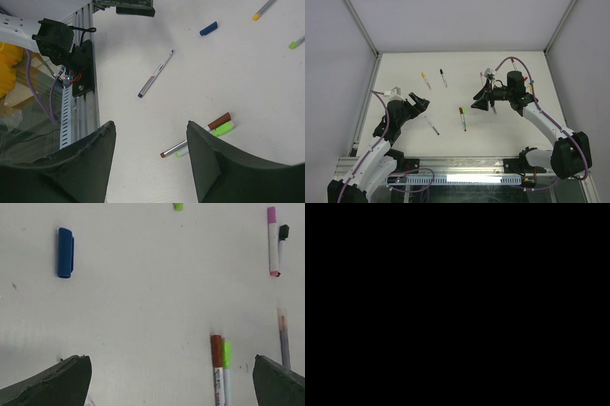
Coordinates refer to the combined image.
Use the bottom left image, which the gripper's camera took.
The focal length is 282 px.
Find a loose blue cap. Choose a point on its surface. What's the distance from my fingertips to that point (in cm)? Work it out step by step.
Where the fingertips would meet: at (169, 361), depth ≈ 14.9 cm
Loose blue cap: at (66, 252), depth ≈ 24.0 cm
Ahead = object depth - fingertip depth = 24.0 - 14.9 = 9.1 cm
Right of the fingertips ≈ -8.8 cm
Down from the fingertips ≈ -8.2 cm
Distance = √(ahead² + right² + down²) = √(9.1² + (-8.8)² + (-8.2)²) = 15.1 cm
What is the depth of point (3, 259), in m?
0.21
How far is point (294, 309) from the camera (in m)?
0.53
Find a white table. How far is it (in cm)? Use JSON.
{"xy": [155, 295], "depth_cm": 31.1}
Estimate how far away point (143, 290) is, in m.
0.30
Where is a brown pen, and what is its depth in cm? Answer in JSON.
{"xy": [217, 389], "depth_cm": 36.2}
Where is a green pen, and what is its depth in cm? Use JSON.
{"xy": [227, 374], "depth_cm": 37.3}
